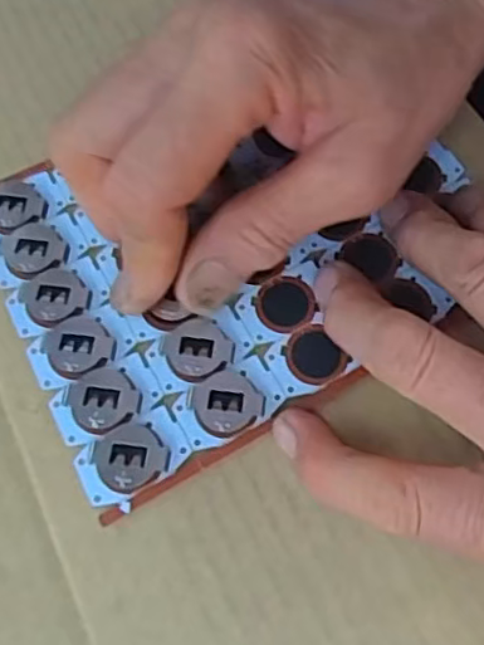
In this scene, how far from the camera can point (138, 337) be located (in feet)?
0.763

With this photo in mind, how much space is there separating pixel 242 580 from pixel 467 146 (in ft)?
0.500

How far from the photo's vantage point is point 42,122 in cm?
26.2

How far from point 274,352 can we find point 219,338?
0.66 inches

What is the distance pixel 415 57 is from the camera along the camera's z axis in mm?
195

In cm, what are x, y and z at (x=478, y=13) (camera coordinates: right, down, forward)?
(6.9, -9.0, 20.9)

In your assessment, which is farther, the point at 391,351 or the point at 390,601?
the point at 390,601

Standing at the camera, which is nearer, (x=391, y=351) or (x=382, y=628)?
(x=391, y=351)

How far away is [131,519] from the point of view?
216mm

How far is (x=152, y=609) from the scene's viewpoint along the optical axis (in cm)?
20.9

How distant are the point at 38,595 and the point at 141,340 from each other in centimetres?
7.1

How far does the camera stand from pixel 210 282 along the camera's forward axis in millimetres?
222

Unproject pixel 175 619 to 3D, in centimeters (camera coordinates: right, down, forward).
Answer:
(-1.7, 7.3, 20.8)

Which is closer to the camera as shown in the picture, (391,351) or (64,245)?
(391,351)

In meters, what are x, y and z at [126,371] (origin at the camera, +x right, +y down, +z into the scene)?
(-0.033, 0.013, 0.228)

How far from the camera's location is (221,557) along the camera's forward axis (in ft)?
0.698

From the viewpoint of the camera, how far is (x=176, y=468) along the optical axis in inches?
8.61

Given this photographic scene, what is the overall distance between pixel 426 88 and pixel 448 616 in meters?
0.137

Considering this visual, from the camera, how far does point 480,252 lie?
0.193 metres

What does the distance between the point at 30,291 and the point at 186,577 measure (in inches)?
3.67

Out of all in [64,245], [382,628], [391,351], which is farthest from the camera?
[64,245]

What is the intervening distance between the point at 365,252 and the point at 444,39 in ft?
0.230

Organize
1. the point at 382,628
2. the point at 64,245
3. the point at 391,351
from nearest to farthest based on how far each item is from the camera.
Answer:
the point at 391,351 < the point at 382,628 < the point at 64,245
